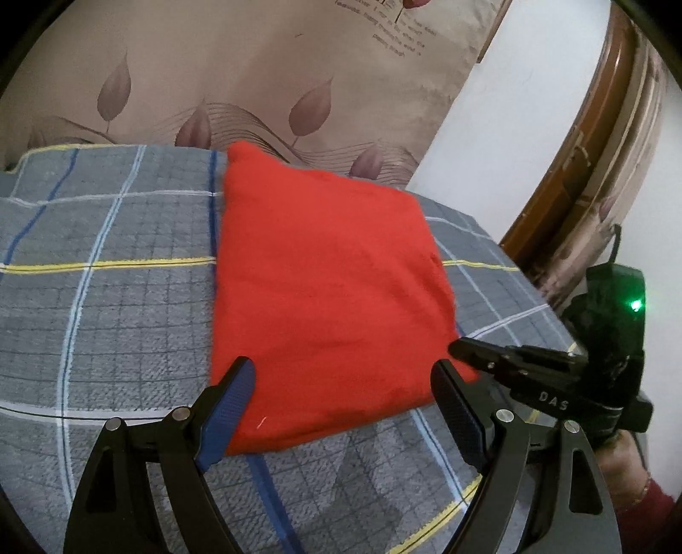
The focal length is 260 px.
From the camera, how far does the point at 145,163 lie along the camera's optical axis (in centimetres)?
23.3

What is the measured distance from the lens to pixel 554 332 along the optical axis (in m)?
0.401

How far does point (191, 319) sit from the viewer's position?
146mm

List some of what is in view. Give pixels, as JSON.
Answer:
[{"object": "checked cover", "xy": [107, 307]}]

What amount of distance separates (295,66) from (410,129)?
22.2cm

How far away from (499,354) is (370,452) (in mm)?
116

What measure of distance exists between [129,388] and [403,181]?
502mm

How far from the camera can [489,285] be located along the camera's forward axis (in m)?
0.388

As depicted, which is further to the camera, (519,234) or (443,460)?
(519,234)

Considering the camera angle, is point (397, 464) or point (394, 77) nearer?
point (397, 464)

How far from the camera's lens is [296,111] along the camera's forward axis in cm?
29.2

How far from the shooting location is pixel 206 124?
267 mm

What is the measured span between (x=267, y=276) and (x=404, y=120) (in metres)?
0.359

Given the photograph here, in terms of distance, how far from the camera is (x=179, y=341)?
13.2 centimetres

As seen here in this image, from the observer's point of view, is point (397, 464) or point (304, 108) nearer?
point (397, 464)

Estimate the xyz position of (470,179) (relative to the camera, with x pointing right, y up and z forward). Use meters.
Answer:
(0.293, 0.250, 0.512)

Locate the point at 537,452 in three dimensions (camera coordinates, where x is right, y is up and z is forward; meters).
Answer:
(0.059, -0.050, 0.051)

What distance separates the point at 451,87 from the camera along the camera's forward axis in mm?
315
